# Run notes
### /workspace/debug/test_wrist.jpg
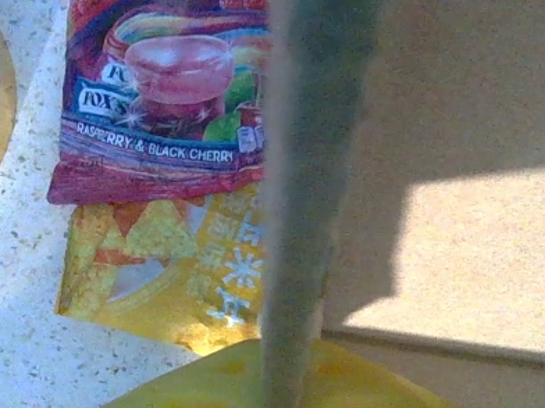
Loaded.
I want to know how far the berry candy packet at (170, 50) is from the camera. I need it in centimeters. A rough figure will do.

About 24 centimeters.

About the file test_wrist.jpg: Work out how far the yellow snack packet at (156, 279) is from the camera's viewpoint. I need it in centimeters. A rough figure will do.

Somewhere near 25 centimeters.

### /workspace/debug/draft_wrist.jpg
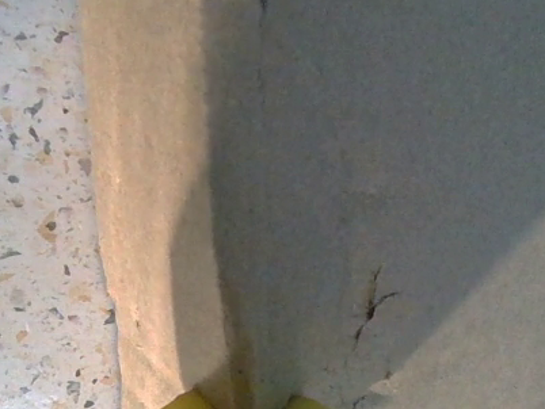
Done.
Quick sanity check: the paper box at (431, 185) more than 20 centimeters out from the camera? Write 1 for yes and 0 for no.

0

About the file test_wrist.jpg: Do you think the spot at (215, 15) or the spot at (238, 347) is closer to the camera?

Pretty sure it's the spot at (238, 347).

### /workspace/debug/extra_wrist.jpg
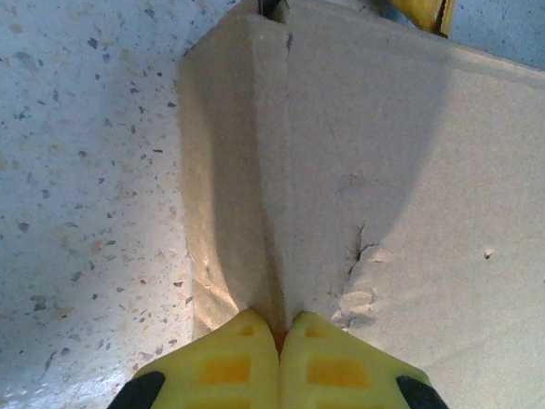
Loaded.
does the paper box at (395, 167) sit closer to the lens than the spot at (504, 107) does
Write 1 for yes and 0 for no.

1

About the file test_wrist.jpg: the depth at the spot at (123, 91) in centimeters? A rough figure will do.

It's about 24 centimeters away.

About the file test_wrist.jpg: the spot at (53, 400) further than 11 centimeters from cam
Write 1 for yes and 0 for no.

1

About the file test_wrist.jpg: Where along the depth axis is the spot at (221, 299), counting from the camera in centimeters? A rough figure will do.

That's 24 centimeters.

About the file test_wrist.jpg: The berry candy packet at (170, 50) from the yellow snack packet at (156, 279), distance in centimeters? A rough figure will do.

They're about 10 centimeters apart.

